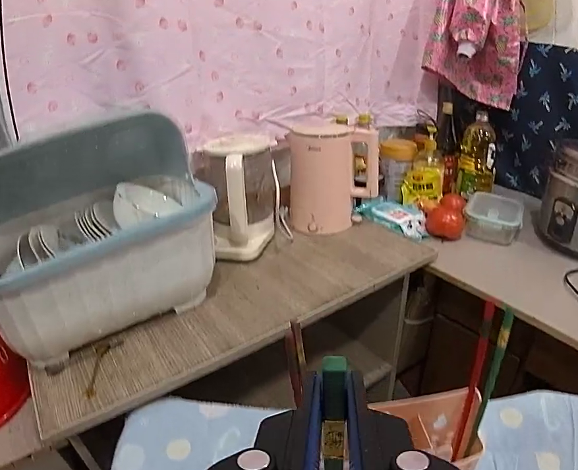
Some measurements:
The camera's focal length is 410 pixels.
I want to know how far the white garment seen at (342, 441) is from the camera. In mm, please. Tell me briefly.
I don't see the white garment anywhere in the frame.
